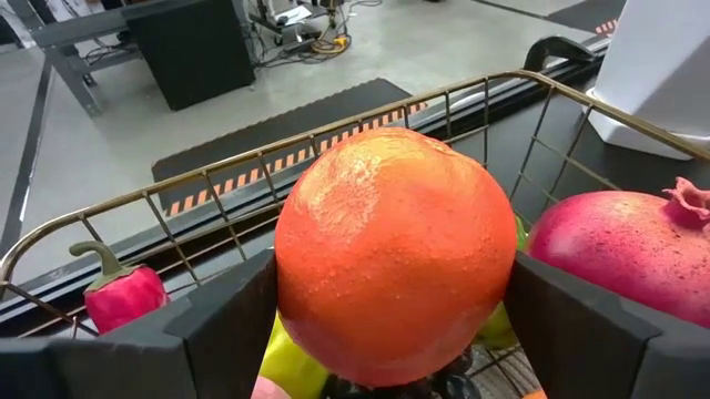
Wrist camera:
**Report the distance the red chili lies ahead of the fingertips along the gripper's heading. In metres, please. Leave out the unit.**
0.035

**How far does the red pomegranate-like fruit sit to either side of the jaws (metres)? Leave out the unit. Use signs: + is right.**
0.083

**how much sideways and how much vertical for the gripper to target the red chili
In metres, please. Leave out the unit. Count right and up as positive.**
-0.114, -0.033

**What's the image-vertical offset of the orange from the gripper's line in the wrist camera (metres)? Leave out the unit. Use signs: + is up.**
0.018

**Along the gripper's forward direction, how far do the fingertips have left to the red pomegranate-like fruit (metres)? Leave out the unit.**
0.016

